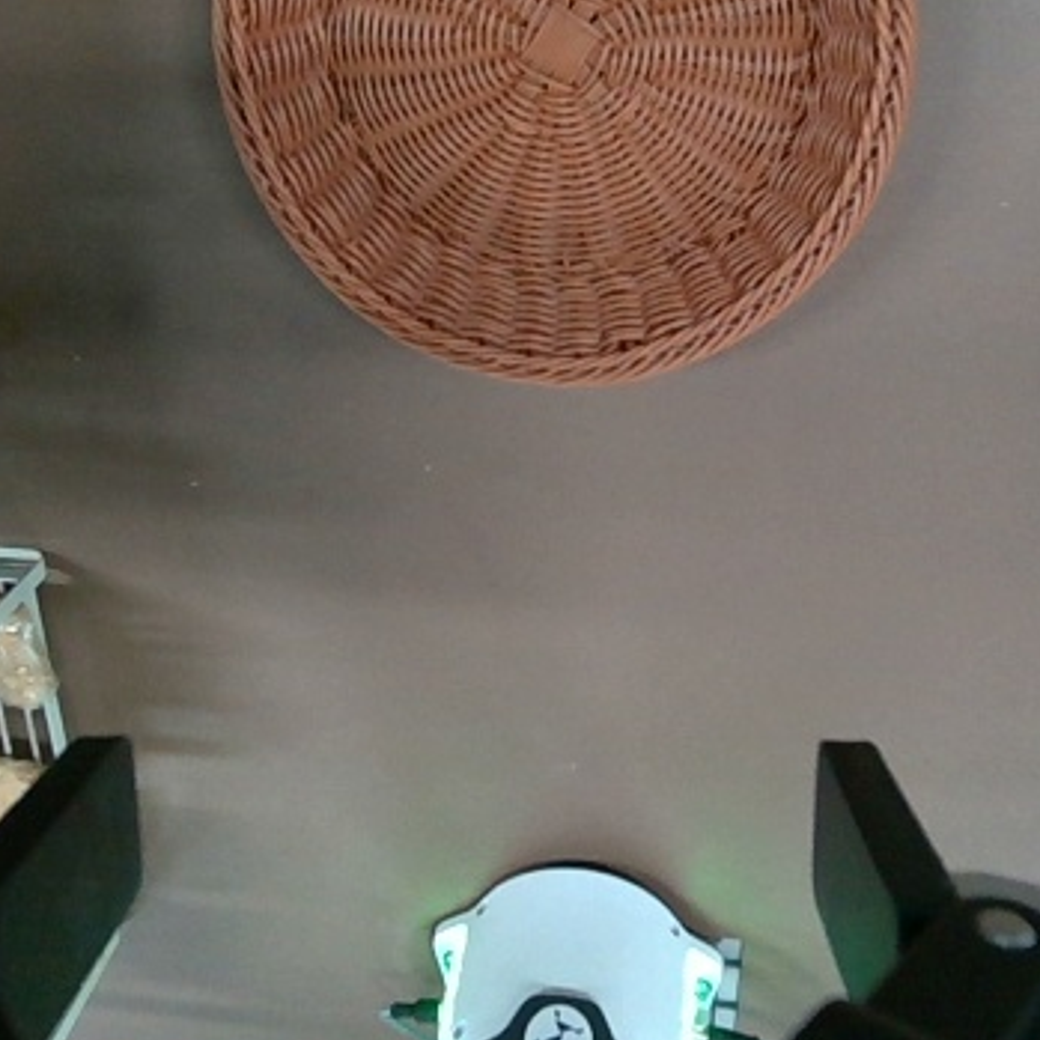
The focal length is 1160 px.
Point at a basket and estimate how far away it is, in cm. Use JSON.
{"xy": [567, 19], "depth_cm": 50.7}
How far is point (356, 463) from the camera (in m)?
0.629
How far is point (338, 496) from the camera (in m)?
0.640
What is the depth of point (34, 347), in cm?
62.3
